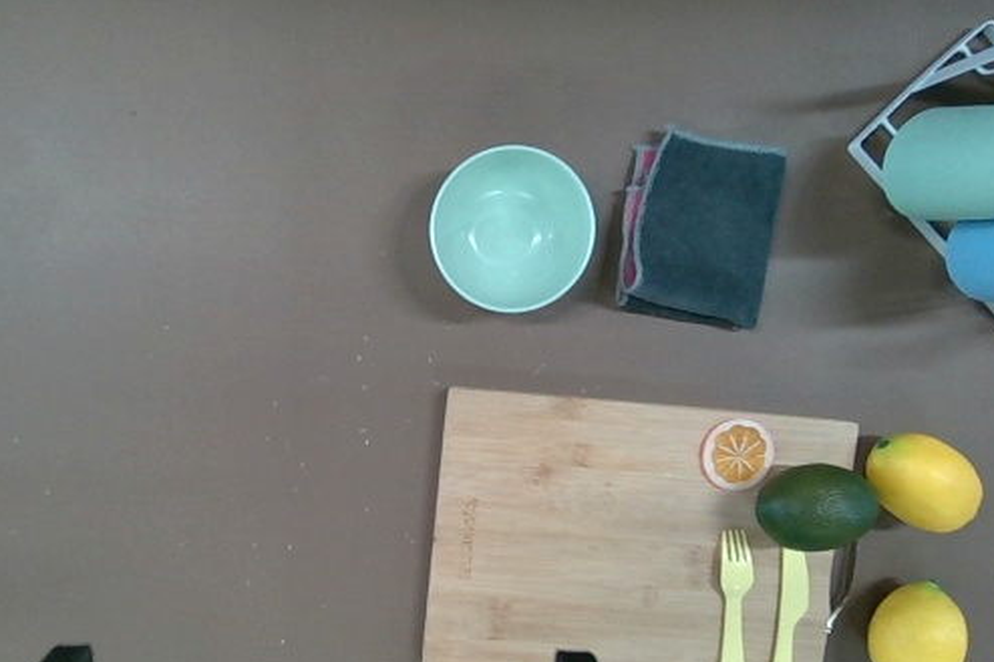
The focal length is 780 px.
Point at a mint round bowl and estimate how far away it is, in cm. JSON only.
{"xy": [514, 222], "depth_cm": 59.9}
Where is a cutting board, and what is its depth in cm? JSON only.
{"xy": [582, 518], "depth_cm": 62.6}
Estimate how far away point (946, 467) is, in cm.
57.6
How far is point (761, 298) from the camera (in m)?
0.604
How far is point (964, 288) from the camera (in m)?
0.563
